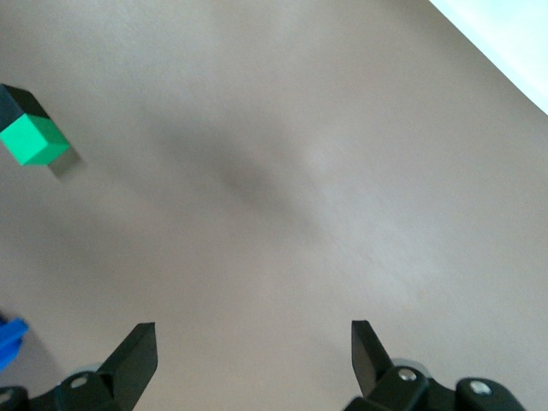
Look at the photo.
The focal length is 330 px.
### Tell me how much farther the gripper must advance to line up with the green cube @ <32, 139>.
0.163 m

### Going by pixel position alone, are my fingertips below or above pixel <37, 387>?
above

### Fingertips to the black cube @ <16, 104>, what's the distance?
0.316 m

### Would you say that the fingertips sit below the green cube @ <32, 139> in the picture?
yes

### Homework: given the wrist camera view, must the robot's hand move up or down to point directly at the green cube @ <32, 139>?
up

